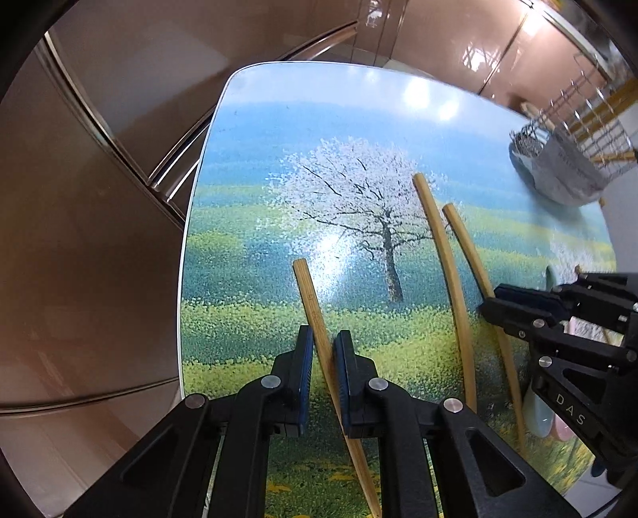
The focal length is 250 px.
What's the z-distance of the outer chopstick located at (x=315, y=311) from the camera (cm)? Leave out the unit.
13.1
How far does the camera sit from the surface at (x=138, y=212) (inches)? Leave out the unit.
7.2
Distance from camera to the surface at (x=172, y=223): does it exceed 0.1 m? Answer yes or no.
yes
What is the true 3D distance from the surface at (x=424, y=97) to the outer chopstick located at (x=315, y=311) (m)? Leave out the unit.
0.239
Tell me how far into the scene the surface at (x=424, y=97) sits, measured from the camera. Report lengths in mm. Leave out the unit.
193
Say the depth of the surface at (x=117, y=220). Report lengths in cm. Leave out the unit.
16.0
